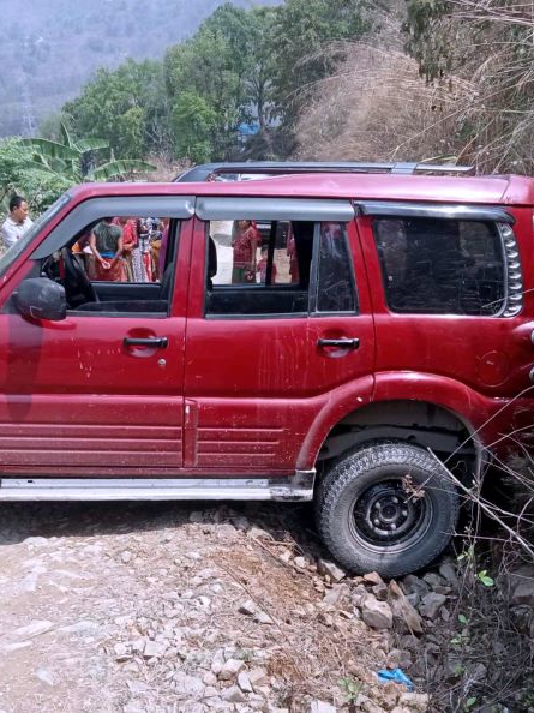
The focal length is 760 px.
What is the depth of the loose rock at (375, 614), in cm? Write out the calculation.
Opposite edges: (374, 597), (374, 628)
Actual size: about 16.2 cm
Size in pixels = 628 - 597 = 31 px
Distance = focal length * actual size / size in pixels = 760 * 16.2 / 31 = 397.2 cm
